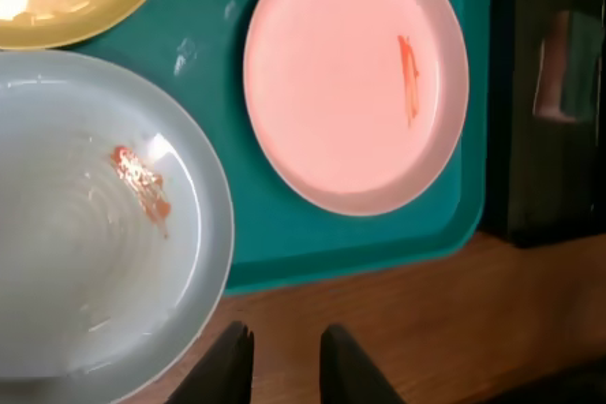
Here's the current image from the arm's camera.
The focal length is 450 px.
How far does the hand need to go straight ahead to be even with the white plate at <34, 296> in cm?
11.3 cm.
Sideways move to line up with the white plate at <34, 296>, please. Answer in cm.
Left by 13.3 cm.
